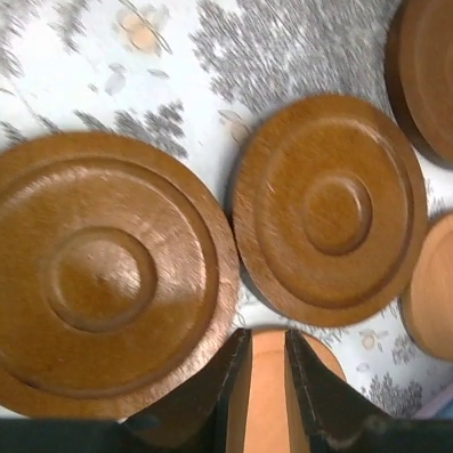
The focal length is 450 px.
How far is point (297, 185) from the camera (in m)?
0.199
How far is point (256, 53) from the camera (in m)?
0.194
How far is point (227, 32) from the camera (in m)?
0.188
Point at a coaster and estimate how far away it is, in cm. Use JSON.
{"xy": [331, 193], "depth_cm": 21.0}
